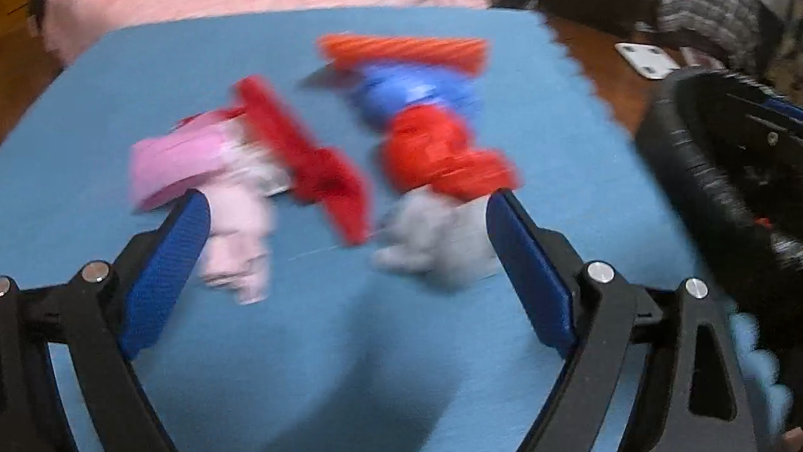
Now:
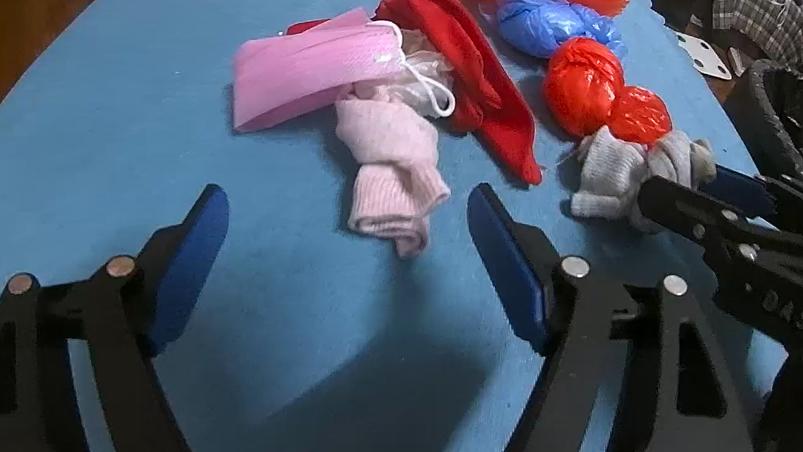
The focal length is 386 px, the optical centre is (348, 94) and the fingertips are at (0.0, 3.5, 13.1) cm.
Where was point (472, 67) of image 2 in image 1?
[292, 154]
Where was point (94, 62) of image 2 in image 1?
[35, 158]
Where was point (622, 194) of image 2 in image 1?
[428, 250]
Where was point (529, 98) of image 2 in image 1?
[373, 165]
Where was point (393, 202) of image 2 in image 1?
[224, 264]
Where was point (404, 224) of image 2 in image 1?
[230, 280]
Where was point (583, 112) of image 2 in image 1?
[410, 176]
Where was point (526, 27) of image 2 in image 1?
[380, 96]
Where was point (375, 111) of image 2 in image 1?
[217, 194]
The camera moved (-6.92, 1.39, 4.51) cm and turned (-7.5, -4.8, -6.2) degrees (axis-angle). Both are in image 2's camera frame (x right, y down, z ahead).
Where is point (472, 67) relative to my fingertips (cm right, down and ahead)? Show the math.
Same point in image 1: (292, 154)
Lens distortion: small
Without the rotation = (292, 154) rotated by (7.5, 4.8, 6.2) degrees = (322, 98)
Parallax in x = 322 - 472 = -150 px
Pixels from centre = 322 - 348 = -26 px
Depth = (focal length × move right - pixels from centre × move ahead) / parallax = (386 × (-6.92) - (-26) × 4.51) / (-150) = (-2671.12 - (-117.26)) / (-150) = -2553.86 / (-150) = 17.0 cm
Right of the camera ≈ 5.7 cm
Down from the camera ≈ -1.3 cm
Offset = (right, down, depth) - fingertips = (5.7, -1.3, 17.0) - (0.0, 3.5, 13.1) = (5.7, -4.8, 3.9) cm
Is that point where the fingertips would close? no
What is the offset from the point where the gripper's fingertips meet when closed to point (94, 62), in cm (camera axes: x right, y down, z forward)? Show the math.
Same point in image 1: (35, 158)
Lens distortion: too large to triangulate
Depth ≈ 23.5 cm
Right of the camera ≈ -18.5 cm
Down from the camera ≈ -2.3 cm
Offset = (right, down, depth) - fingertips = (-18.5, -2.3, 23.5) - (0.0, 3.5, 13.1) = (-18.5, -5.8, 10.4) cm
Is that point where the fingertips would close? no
